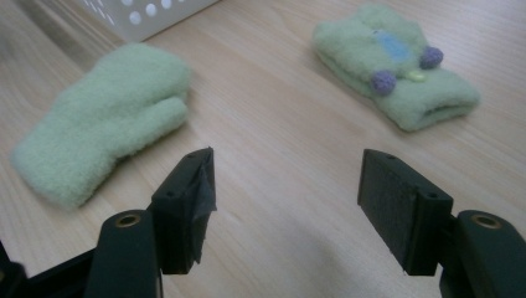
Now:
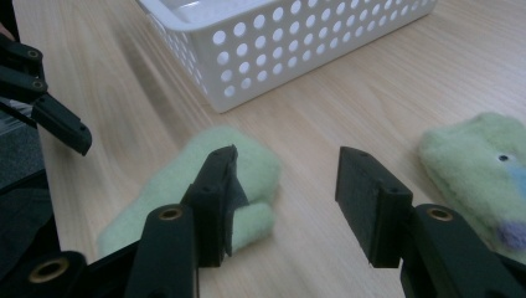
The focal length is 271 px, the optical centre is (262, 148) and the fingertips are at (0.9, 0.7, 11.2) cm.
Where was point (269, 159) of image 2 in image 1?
[176, 61]
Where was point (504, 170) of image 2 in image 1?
[373, 37]
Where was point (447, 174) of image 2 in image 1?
[331, 49]
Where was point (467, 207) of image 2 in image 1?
[349, 72]
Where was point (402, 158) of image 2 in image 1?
[302, 55]
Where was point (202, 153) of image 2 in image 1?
[112, 66]
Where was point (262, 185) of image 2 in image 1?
[171, 82]
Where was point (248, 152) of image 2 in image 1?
[154, 57]
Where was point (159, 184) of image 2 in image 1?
[68, 96]
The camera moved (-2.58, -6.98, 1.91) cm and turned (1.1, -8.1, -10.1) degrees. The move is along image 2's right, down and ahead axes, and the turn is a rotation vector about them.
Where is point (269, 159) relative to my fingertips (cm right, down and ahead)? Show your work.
Same point in image 1: (176, 61)
Lens distortion: small
Corrected for the turn = (176, 61) rotated by (-1.1, 8.1, 10.1) degrees = (232, 59)
Shift in y = 59 - 159 = -100 px
Pixels from centre = 59 - 148 = -89 px
Depth = (focal length * move down - pixels from centre * move ahead) / shift = (271 * (-6.98) - (-89) * 1.91) / (-100) = (-1891.58 - (-169.99)) / (-100) = -1721.59 / (-100) = 17.2 cm
Right of the camera = (x - centre x) * depth / focal length = (269 - 262) * 17.2 / 271 = 0.4 cm
Down from the camera = (y - centre y) * depth / focal length = (159 - 148) * 17.2 / 271 = 0.7 cm
Offset = (right, down, depth) - fingertips = (0.4, 0.7, 17.2) - (0.9, 0.7, 11.2) = (-0.5, 0.0, 6.0) cm
Would the fingertips close on that exact spot? no
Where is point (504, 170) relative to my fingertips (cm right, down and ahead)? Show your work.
Same point in image 1: (373, 37)
Lens distortion: small
Corrected for the turn = (373, 37) rotated by (-1.1, 8.1, 10.1) degrees = (439, 61)
Shift in y = 61 - 170 = -109 px
Pixels from centre = 61 - 148 = -87 px
Depth = (focal length * move down - pixels from centre * move ahead) / shift = (271 * (-6.98) - (-87) * 1.91) / (-109) = (-1891.58 - (-166.17)) / (-109) = -1725.41 / (-109) = 15.8 cm
Right of the camera: about 14.3 cm
Down from the camera: about 1.3 cm
Offset = (right, down, depth) - fingertips = (14.3, 1.3, 15.8) - (0.9, 0.7, 11.2) = (13.4, 0.6, 4.6) cm
Would the fingertips close on that exact spot? no
